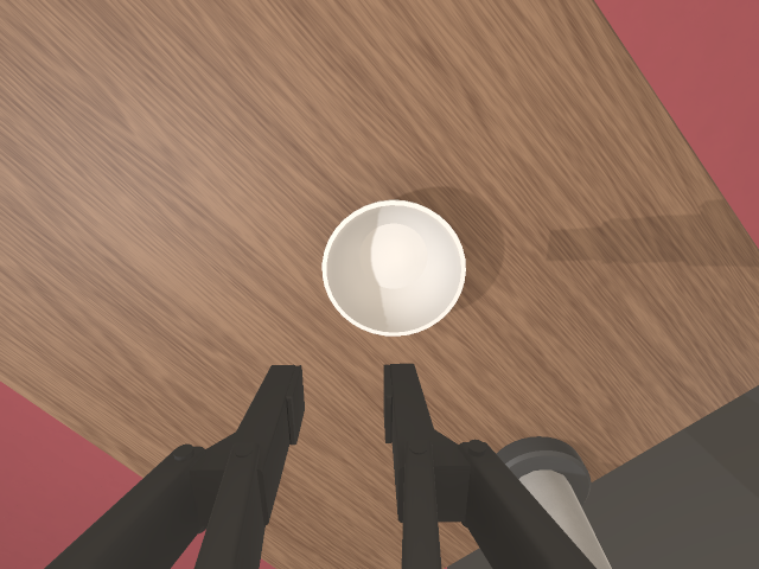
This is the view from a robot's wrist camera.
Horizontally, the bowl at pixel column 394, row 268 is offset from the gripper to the right.
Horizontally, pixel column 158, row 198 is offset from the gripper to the left.
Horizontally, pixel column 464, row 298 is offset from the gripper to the right.
